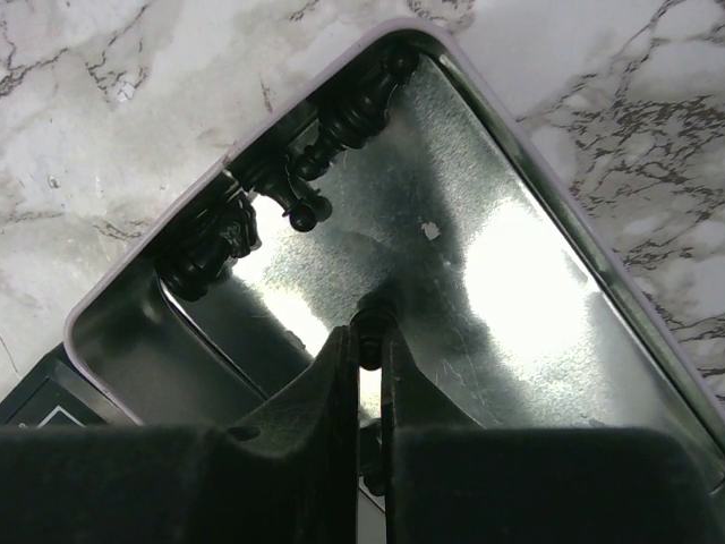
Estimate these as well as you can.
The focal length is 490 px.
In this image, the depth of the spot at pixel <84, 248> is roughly 16.8cm.
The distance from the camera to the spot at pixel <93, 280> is 17.1cm.
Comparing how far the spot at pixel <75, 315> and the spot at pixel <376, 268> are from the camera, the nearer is the spot at pixel <75, 315>.
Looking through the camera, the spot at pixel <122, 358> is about 13.4cm away.
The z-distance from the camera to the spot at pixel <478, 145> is 14.3cm.
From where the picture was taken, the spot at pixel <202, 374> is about 16.1cm away.
